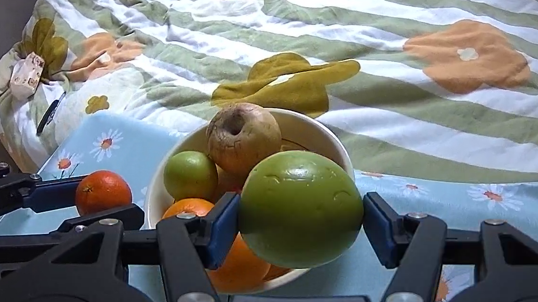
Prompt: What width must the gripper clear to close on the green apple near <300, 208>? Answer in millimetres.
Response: The green apple near <300, 208>: about 46 mm.

